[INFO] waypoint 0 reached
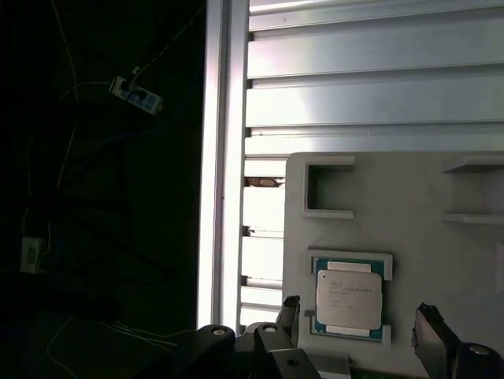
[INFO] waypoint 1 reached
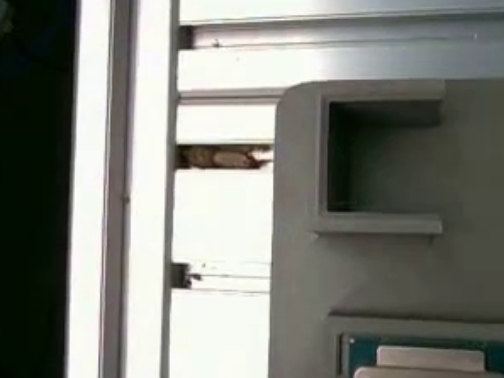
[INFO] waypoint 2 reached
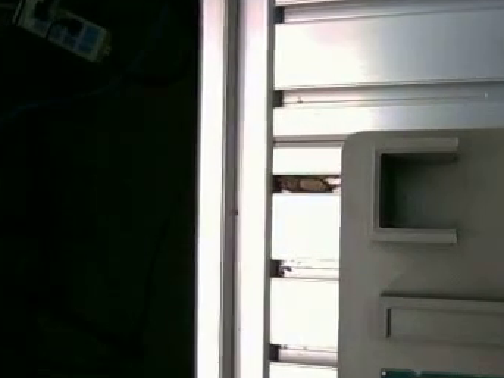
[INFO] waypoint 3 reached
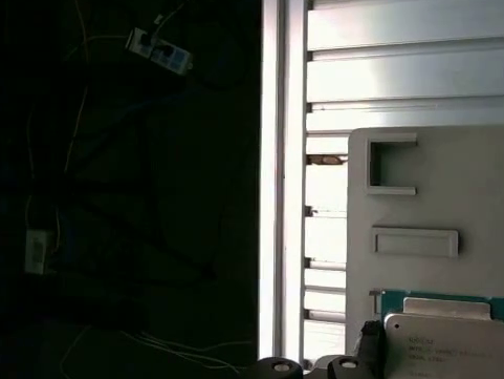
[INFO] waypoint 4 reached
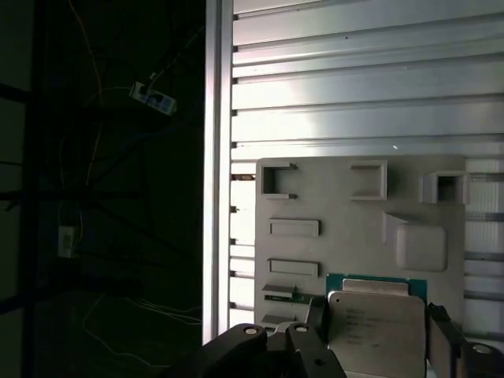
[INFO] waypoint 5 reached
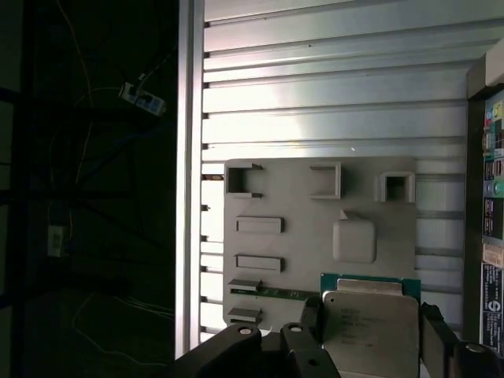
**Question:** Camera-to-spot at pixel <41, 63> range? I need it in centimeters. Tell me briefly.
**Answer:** The depth of the spot at pixel <41, 63> is 151.7cm.

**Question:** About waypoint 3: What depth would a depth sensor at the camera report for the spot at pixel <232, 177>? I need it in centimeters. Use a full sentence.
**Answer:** Along the camera's viewing axis, the spot at pixel <232, 177> is 119.5cm out.

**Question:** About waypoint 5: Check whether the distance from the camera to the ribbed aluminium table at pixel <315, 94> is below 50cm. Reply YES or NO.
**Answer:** YES

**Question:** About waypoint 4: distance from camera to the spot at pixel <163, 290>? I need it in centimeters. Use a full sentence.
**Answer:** The spot at pixel <163, 290> appears at a camera distance of 132.3cm.

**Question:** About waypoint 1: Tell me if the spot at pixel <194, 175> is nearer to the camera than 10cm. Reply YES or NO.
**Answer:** NO

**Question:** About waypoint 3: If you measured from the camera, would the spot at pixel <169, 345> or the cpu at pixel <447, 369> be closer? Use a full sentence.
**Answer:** The spot at pixel <169, 345> and the cpu at pixel <447, 369> differ in depth, and the closer of them is the cpu at pixel <447, 369>.

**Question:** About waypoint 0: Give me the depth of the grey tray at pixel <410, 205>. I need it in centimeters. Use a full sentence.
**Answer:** The range from the camera to the grey tray at pixel <410, 205> is 20.7cm.

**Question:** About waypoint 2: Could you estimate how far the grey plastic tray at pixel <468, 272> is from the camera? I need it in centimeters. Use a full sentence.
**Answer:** The range from the camera to the grey plastic tray at pixel <468, 272> is 23.4cm.

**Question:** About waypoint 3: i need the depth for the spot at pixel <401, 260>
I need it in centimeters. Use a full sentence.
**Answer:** The z-distance from the camera to the spot at pixel <401, 260> is 27.8cm.

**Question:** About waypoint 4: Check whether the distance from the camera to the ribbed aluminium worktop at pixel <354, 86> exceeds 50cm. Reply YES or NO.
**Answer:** NO

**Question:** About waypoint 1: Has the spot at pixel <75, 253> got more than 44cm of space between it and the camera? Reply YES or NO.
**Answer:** NO

